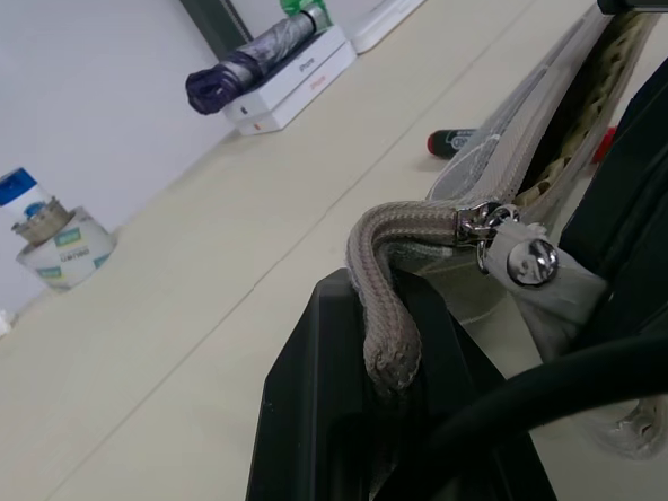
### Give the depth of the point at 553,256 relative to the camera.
7.1 centimetres.

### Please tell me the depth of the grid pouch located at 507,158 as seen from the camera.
9.8 centimetres.

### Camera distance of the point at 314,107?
53.6 centimetres.

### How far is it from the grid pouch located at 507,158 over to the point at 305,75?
49.8 centimetres.

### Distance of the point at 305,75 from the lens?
54.9 centimetres.

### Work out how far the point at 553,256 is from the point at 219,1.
92.6 centimetres.

